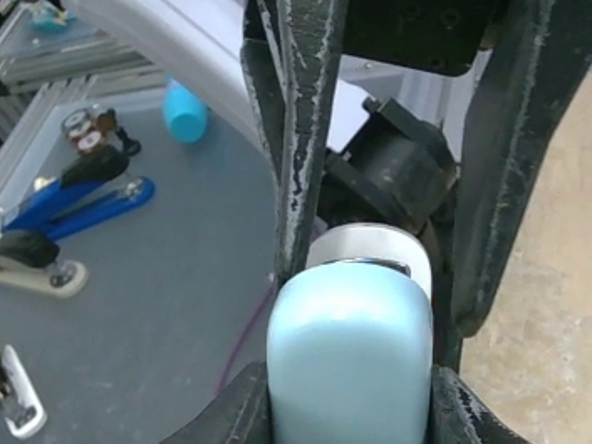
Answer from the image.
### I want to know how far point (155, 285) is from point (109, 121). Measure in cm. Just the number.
27.0

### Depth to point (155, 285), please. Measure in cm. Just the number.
65.7

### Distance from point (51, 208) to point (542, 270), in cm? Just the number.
47.6

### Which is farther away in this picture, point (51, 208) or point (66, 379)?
point (51, 208)

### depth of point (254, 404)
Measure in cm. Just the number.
11.2

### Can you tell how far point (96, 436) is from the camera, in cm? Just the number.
56.6

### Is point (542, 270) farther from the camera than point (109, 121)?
No.

